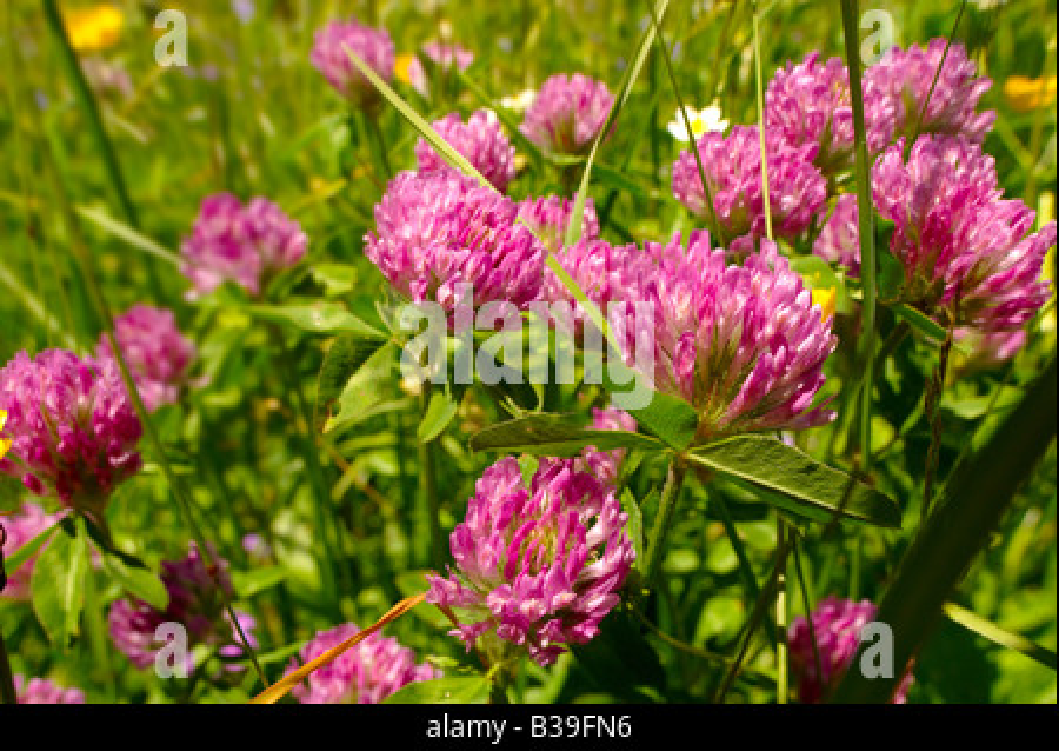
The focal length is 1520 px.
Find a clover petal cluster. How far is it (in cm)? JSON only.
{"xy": [535, 559], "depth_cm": 19.8}
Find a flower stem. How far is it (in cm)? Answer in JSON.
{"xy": [782, 617], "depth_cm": 23.8}
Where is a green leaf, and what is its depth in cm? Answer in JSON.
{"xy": [796, 481], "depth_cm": 19.5}
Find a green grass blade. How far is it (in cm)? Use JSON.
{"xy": [417, 121], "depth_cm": 21.9}
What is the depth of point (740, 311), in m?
0.193
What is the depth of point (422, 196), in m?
0.212
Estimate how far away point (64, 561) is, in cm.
24.1
